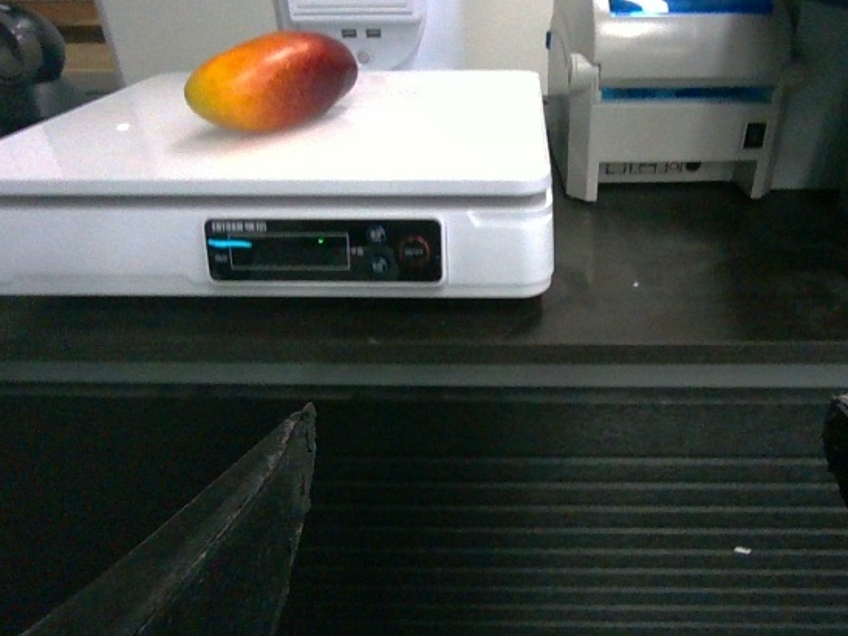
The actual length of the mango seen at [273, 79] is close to 4.4 in.
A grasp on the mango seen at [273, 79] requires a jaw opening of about 2.4 in.
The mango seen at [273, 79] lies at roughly 14.9 in from the camera.
